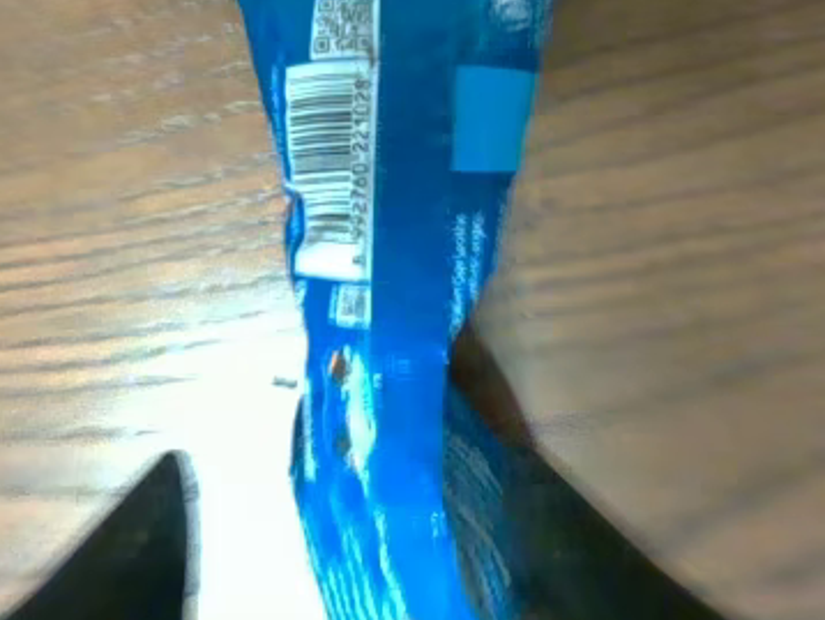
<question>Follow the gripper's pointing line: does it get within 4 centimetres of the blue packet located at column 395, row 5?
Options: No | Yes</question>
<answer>No</answer>
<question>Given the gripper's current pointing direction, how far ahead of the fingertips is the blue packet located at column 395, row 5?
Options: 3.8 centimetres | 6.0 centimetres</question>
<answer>3.8 centimetres</answer>
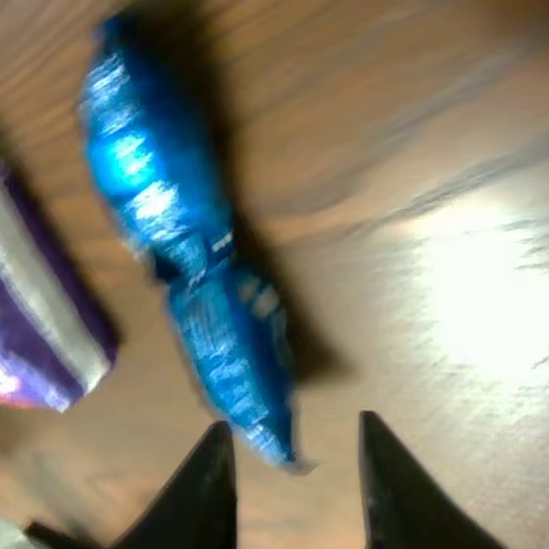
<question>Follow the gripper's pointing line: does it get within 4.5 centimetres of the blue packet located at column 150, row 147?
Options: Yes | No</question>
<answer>No</answer>
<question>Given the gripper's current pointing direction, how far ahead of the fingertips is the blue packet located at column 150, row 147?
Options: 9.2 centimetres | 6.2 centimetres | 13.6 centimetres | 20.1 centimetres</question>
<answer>9.2 centimetres</answer>
